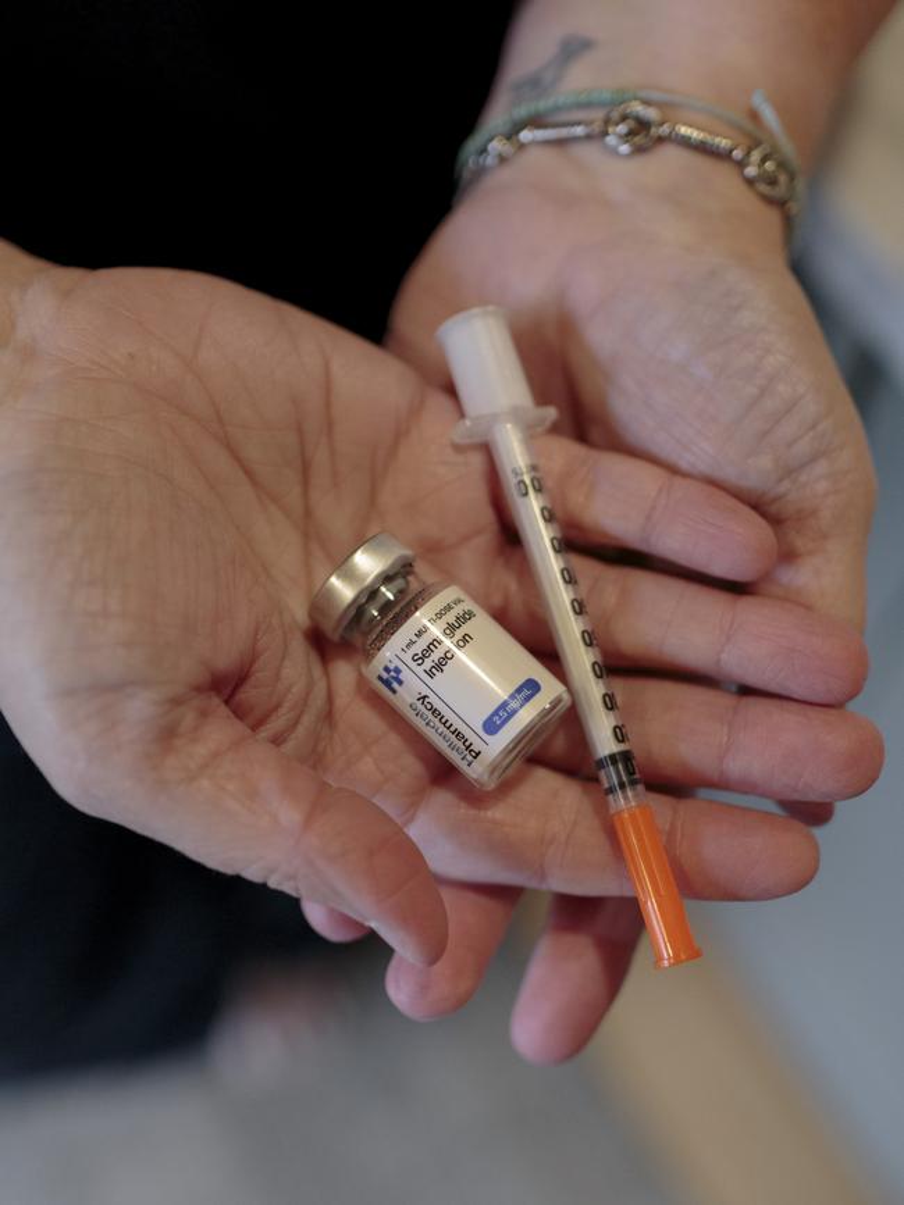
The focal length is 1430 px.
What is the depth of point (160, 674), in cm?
21.1
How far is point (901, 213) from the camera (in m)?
0.278
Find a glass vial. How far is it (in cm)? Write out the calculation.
Location: (441, 660)
Endpoints: (341, 566), (533, 747)
Size in pixels = √((533 − 341)² + (747 − 566)²) = 264 px
Actual size ≈ 4.3 cm
Depth = focal length × actual size ÷ size in pixels = 1430 × 4.3 ÷ 264 = 23.3 cm
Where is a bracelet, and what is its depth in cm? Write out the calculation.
Location: (643, 132)
Endpoints: (481, 127), (796, 152)
Size in pixels = √((796 − 481)² + (152 − 127)²) = 316 px
Actual size ≈ 6.4 cm
Depth = focal length × actual size ÷ size in pixels = 1430 × 6.4 ÷ 316 = 29.0 cm
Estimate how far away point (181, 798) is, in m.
0.209
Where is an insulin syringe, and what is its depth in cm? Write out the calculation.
Location: (565, 606)
Endpoints: (465, 312), (676, 962)
Size in pixels = √((676 − 465)² + (962 − 312)²) = 683 px
Actual size ≈ 12.2 cm
Depth = focal length × actual size ÷ size in pixels = 1430 × 12.2 ÷ 683 = 25.5 cm
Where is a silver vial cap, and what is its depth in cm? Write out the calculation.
Location: (356, 581)
Endpoints: (316, 624), (397, 539)
Size in pixels = √((397 − 316)² + (624 − 539)²) = 117 px
Actual size ≈ 2.0 cm
Depth = focal length × actual size ÷ size in pixels = 1430 × 2.0 ÷ 117 = 24.4 cm
